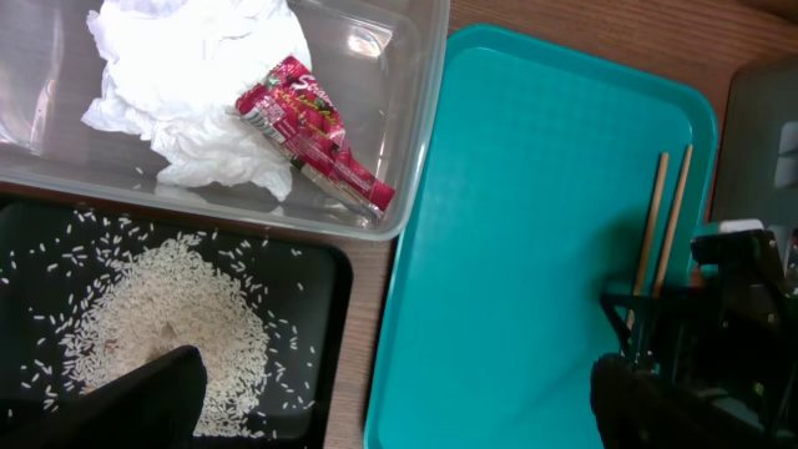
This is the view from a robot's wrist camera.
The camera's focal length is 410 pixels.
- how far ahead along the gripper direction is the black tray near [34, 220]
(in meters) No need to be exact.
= 0.20
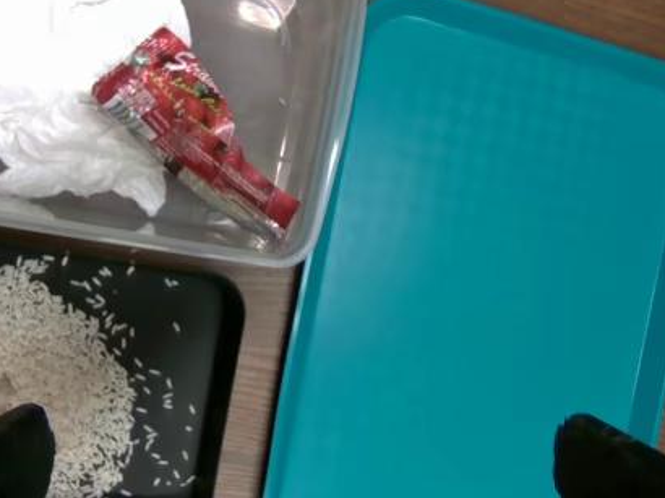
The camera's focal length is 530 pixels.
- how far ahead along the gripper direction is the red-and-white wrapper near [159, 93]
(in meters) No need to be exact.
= 0.23
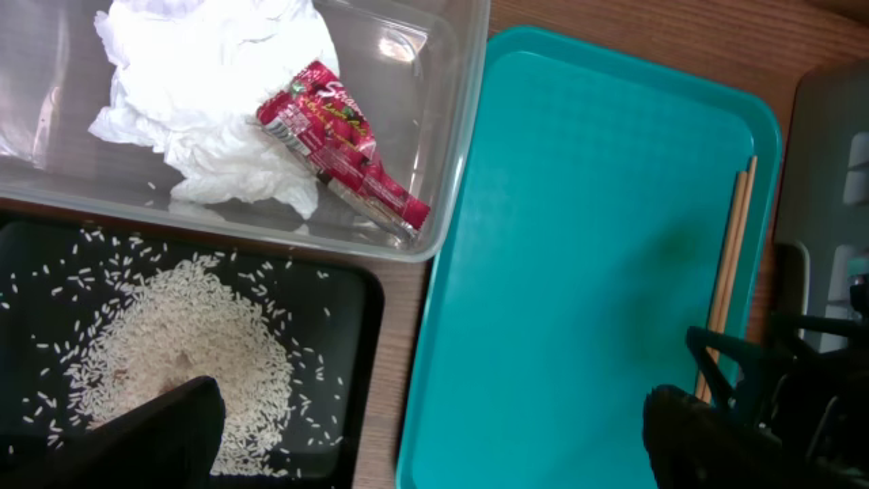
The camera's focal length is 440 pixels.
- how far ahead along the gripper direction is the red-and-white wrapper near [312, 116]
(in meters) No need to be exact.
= 0.23
